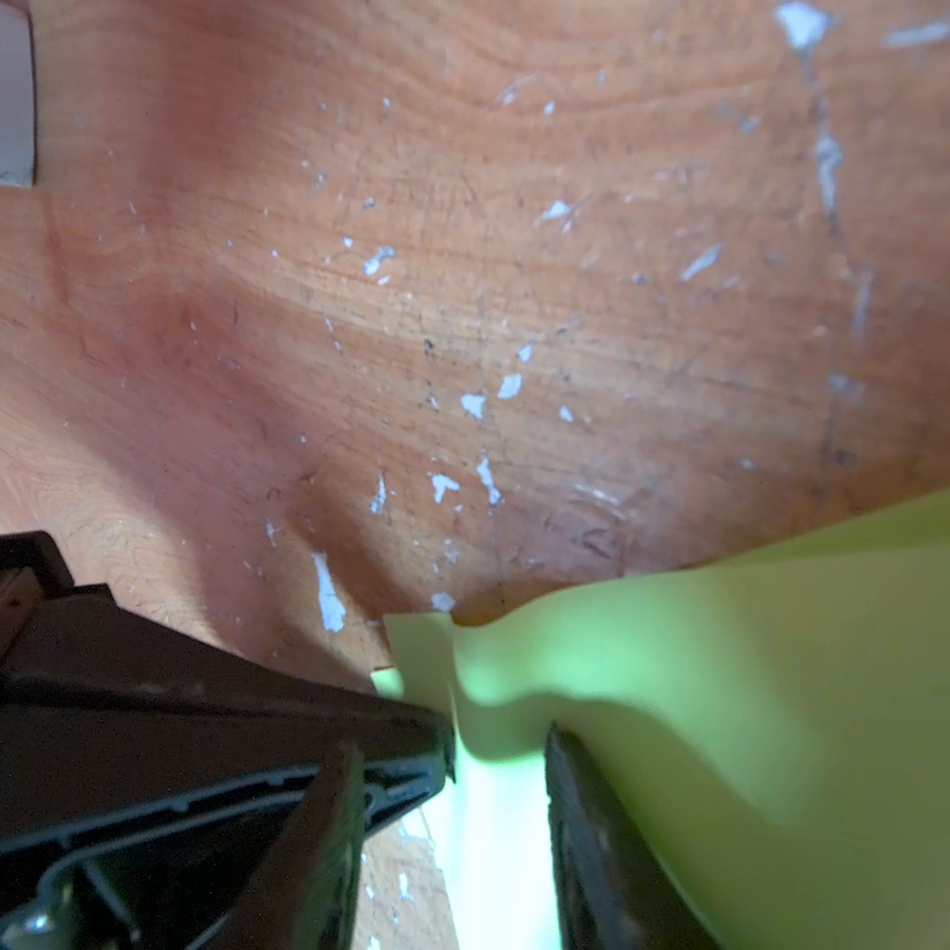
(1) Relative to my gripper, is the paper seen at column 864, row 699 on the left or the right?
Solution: Right for the paper seen at column 864, row 699.
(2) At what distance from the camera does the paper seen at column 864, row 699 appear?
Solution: It's 6.7 cm away.
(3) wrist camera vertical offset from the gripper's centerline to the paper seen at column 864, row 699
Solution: I'd say 3.3 cm up.
